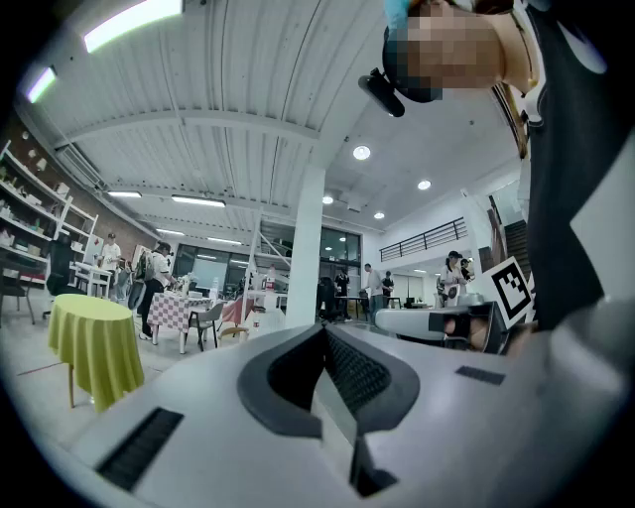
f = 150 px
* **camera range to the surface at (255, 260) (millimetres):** 1955
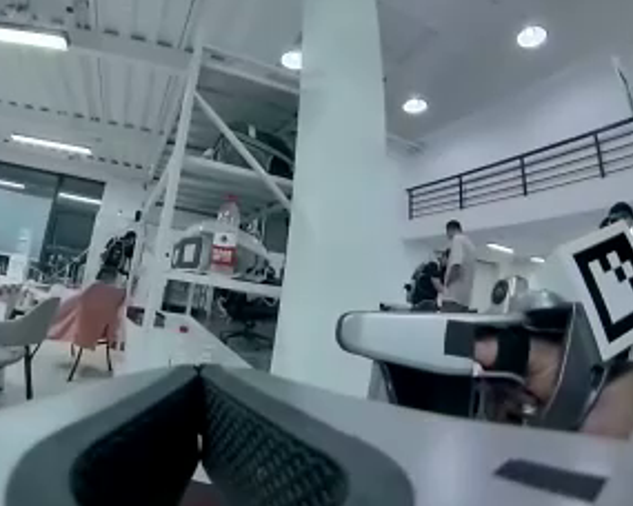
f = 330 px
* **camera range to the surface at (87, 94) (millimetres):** 2937
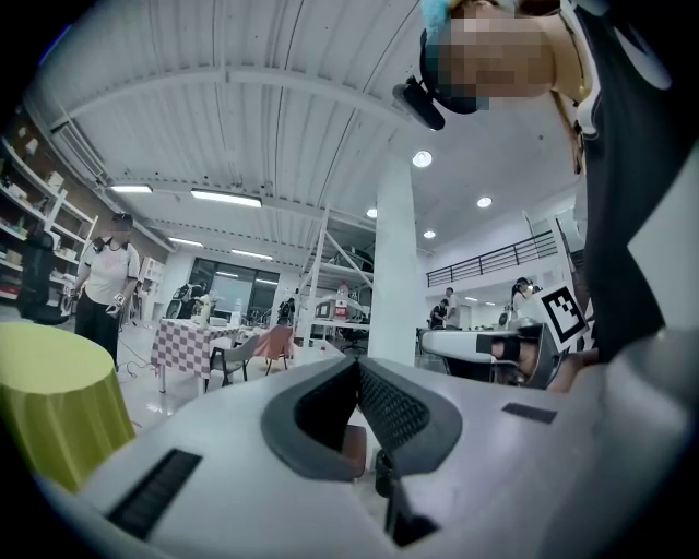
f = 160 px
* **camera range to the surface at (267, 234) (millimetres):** 3856
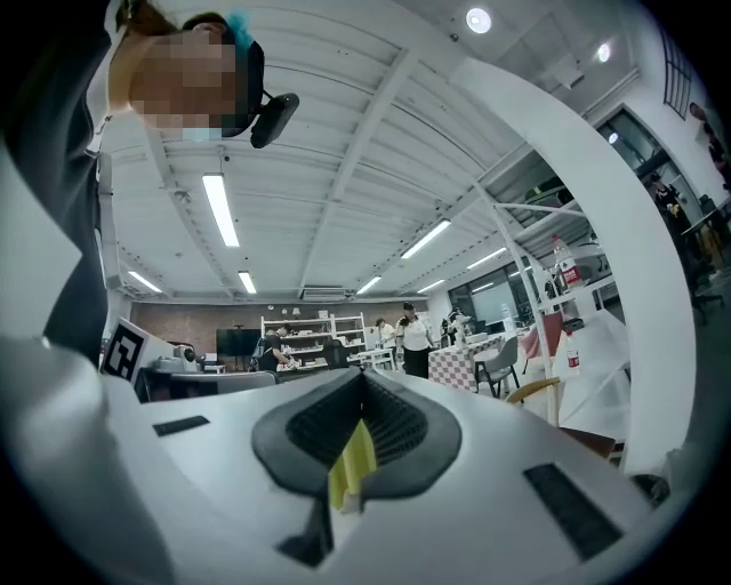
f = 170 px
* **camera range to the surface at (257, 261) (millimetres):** 3255
